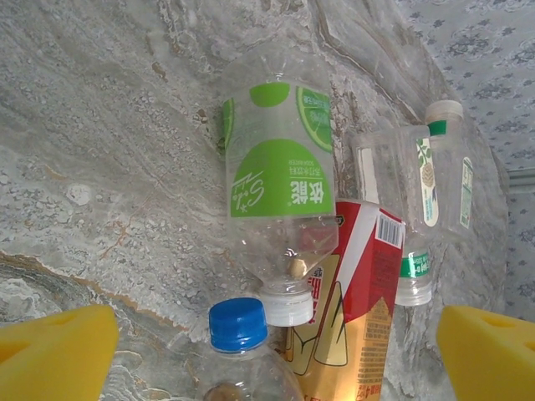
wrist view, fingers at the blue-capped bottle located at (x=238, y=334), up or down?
It's down.

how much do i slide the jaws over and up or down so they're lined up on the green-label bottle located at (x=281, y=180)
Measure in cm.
Roughly 0.3 cm right and 0.6 cm up.

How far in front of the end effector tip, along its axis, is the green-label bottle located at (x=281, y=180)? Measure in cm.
Estimated 9.4 cm.

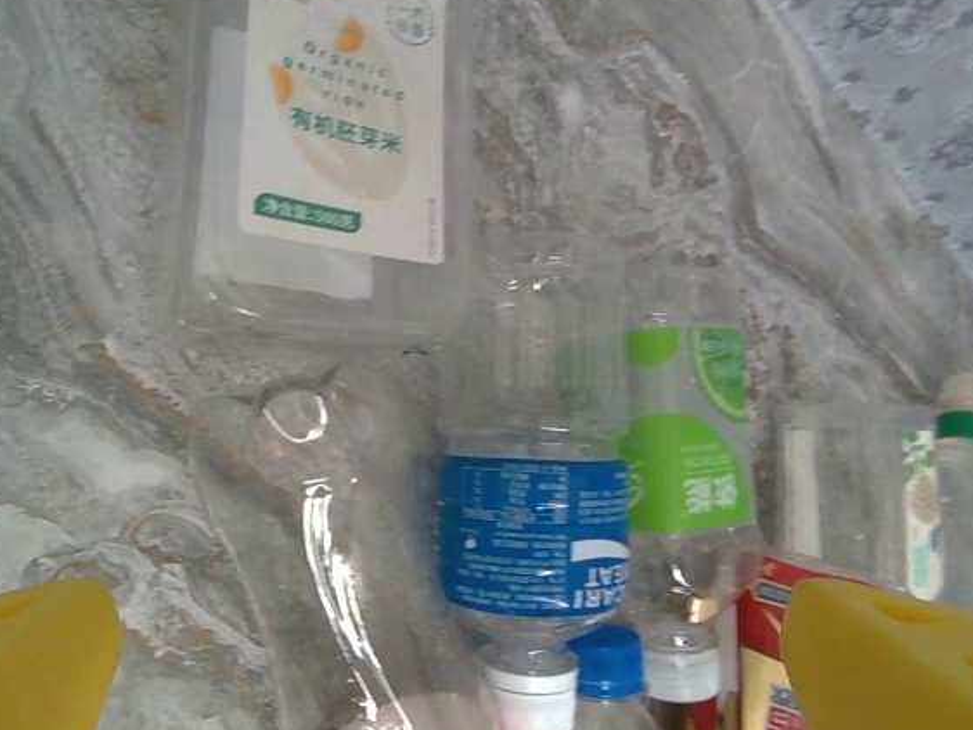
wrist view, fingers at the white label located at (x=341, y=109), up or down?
It's up.

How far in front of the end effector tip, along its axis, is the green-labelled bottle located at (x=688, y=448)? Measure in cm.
Estimated 13.3 cm.

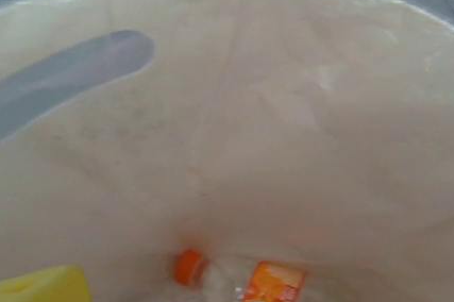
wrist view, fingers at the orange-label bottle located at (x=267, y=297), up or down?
It's down.

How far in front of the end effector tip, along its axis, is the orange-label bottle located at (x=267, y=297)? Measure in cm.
Estimated 17.4 cm.

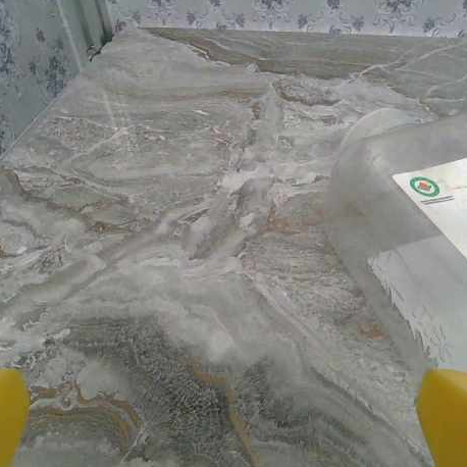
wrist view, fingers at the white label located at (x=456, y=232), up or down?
It's up.

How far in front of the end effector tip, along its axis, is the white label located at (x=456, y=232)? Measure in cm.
Estimated 5.8 cm.

